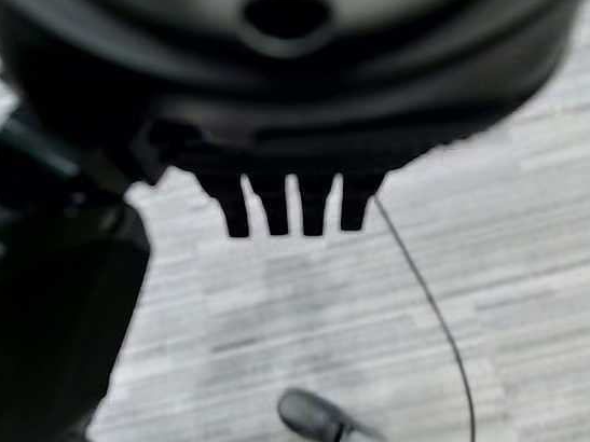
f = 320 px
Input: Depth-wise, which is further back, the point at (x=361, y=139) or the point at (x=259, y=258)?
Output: The point at (x=259, y=258).
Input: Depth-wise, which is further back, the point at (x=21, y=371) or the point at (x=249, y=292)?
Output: The point at (x=249, y=292).
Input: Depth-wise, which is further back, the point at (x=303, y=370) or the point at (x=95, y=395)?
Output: The point at (x=303, y=370).
